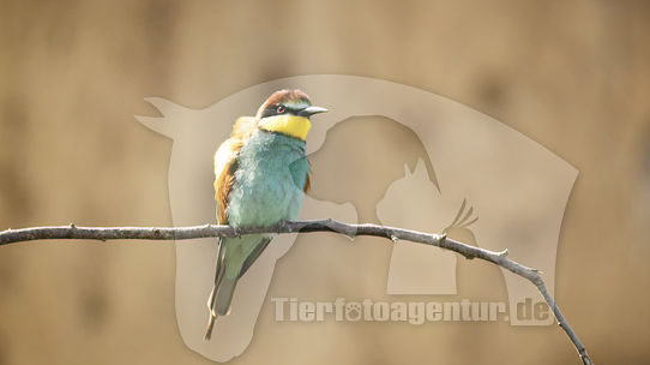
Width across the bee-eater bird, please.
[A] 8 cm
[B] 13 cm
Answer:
[A] 8 cm
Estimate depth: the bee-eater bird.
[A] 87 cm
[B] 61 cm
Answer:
[A] 87 cm
